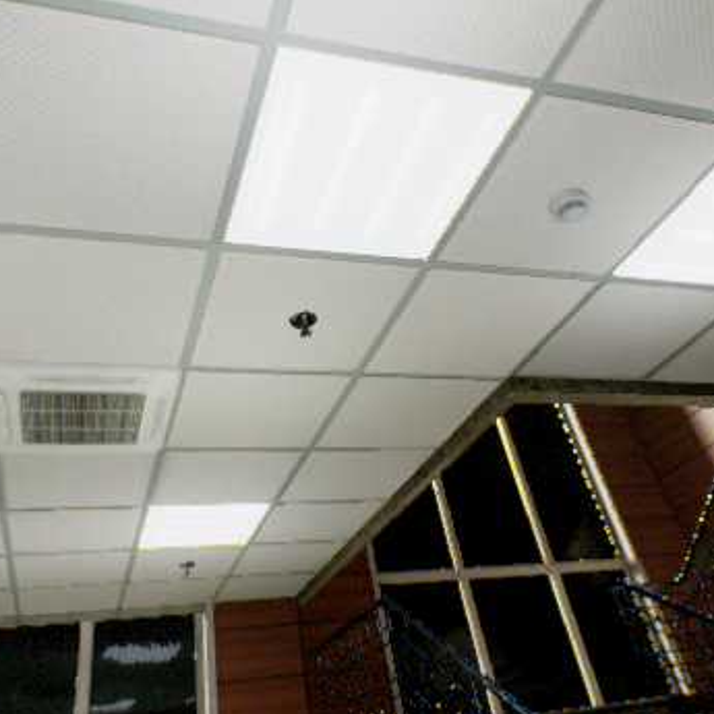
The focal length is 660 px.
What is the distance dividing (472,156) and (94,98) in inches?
56.2

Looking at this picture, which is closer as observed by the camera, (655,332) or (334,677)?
(655,332)

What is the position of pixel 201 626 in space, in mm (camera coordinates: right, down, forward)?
(-1776, 2940, 7782)

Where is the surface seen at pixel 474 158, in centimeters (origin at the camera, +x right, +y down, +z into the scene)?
(46, -79, 258)

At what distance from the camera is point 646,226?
3.17 meters

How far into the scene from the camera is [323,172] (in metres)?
2.49

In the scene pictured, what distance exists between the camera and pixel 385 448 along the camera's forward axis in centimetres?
492

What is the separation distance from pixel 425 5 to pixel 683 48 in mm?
993

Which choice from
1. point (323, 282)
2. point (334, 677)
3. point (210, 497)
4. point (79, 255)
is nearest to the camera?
point (79, 255)

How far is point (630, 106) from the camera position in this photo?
2513mm

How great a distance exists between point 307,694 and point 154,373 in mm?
5522

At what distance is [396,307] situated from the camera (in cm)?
340

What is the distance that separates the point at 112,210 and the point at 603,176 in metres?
2.02

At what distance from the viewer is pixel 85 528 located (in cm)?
527

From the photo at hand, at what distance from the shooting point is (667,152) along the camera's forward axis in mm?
2753

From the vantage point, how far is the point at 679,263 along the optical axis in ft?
11.5

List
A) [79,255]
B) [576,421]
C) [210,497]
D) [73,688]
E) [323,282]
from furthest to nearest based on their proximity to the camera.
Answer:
[576,421] > [73,688] > [210,497] > [323,282] > [79,255]

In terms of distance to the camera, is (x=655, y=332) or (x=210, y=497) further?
(x=210, y=497)

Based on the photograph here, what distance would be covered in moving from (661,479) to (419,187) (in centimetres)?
975

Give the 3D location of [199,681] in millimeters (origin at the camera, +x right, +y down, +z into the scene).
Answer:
(-1726, 3404, 7530)

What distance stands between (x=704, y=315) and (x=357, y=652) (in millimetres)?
5802

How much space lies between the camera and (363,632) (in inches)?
325
